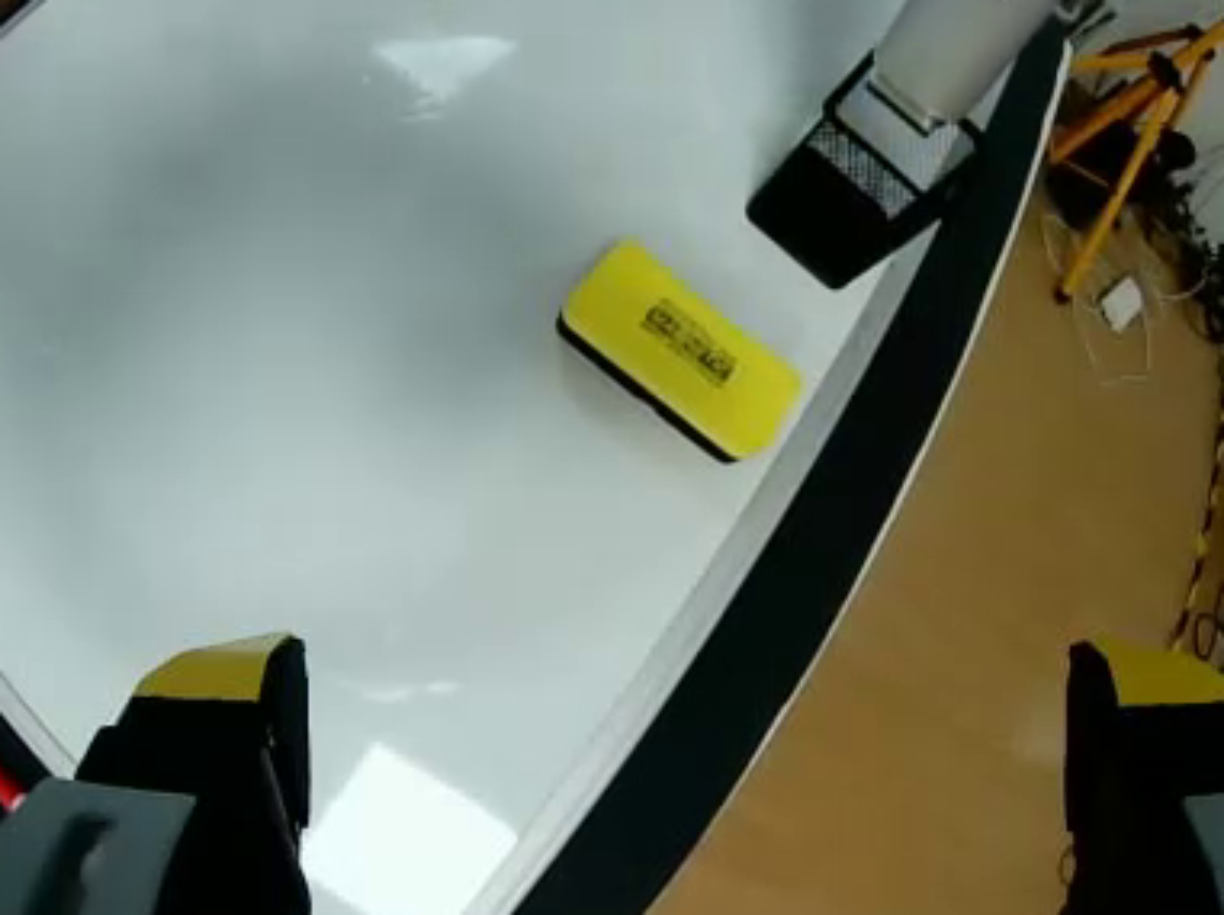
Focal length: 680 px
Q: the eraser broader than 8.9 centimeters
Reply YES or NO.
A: NO
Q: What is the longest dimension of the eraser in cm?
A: around 11.4 centimeters
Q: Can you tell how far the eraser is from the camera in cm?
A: around 30.2 centimeters
